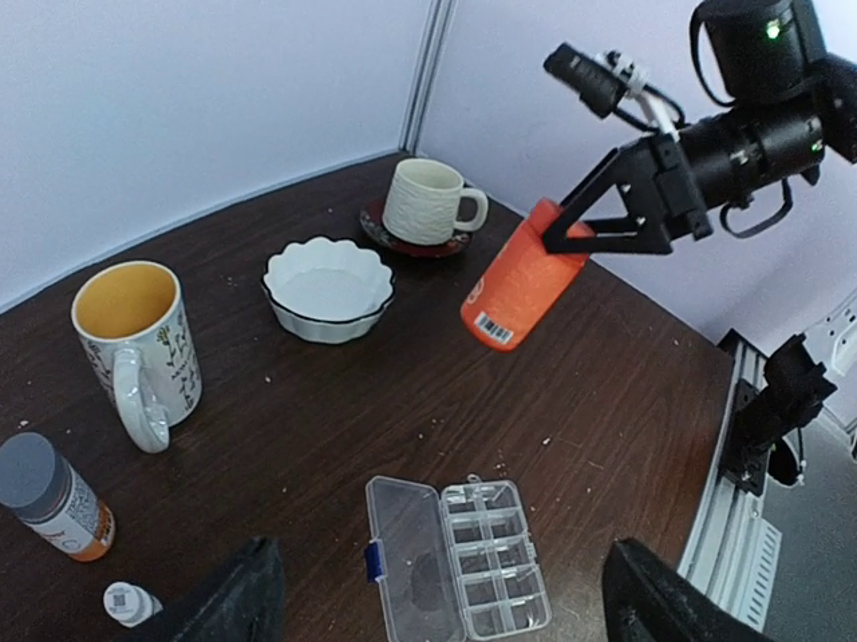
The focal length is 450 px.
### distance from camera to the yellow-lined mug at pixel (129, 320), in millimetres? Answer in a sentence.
The yellow-lined mug at pixel (129, 320) lies at roughly 312 mm from the camera.

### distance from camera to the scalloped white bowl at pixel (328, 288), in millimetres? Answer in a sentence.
The scalloped white bowl at pixel (328, 288) lies at roughly 490 mm from the camera.

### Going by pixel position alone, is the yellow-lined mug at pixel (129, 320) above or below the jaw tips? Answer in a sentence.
In the 2D image, the yellow-lined mug at pixel (129, 320) is above the jaw tips.

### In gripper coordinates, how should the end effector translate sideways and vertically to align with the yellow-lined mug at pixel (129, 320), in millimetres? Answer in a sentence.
In gripper coordinates, pointing the fingers straight at the yellow-lined mug at pixel (129, 320) calls for a shift of 260 mm to the left and 31 mm down.

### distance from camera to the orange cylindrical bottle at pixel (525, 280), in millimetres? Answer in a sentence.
The orange cylindrical bottle at pixel (525, 280) lies at roughly 302 mm from the camera.

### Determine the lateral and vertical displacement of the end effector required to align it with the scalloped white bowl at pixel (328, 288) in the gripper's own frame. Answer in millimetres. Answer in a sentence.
The alignment correction needed for the scalloped white bowl at pixel (328, 288) in the end effector's frame is 130 mm to the left and 68 mm down.

